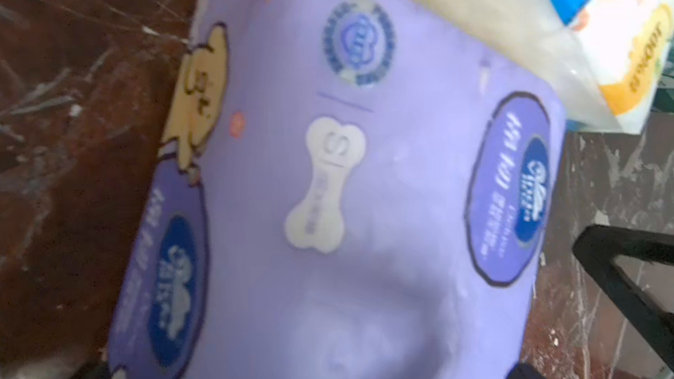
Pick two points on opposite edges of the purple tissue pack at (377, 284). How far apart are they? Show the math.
Real span ~ 9.5 cm
Endpoints: (137, 232), (525, 317)
Apparent span = sqrt((525 - 137)**2 + (317 - 232)**2) = 397 px
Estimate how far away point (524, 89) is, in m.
0.113
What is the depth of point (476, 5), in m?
0.117
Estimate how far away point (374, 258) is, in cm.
9.0
